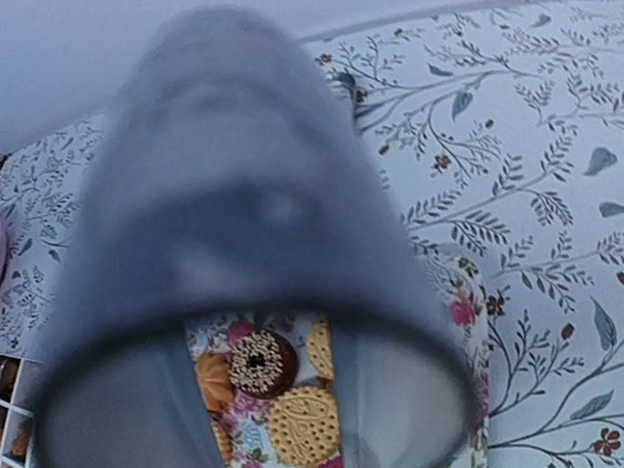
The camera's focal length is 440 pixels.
How much distance lies between the spot at [224, 4] and the sprinkled chocolate cookie near [264, 364], point to point? Say it as you would aloud.
Thirty-eight centimetres

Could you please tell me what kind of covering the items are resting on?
They are on a table covered with a pale cloth printed with leafy branches and small flowers.

Based on this photo, what's the distance between the spot at [328, 9] and the spot at [1, 336]? Say it as you would aloud.
Fifty-two centimetres

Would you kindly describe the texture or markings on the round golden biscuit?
It has small holes dotted across it and a raised design stamped in the middle.

What's the range from the camera to the spot at [238, 13]? Say it as you would aloud.
Forty-four centimetres

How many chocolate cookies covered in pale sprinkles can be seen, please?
There is one chocolate cookie with pale sprinkles.

i need the depth for the sprinkled chocolate cookie near [264, 364]
Say it as you would aloud.
Twenty-six centimetres

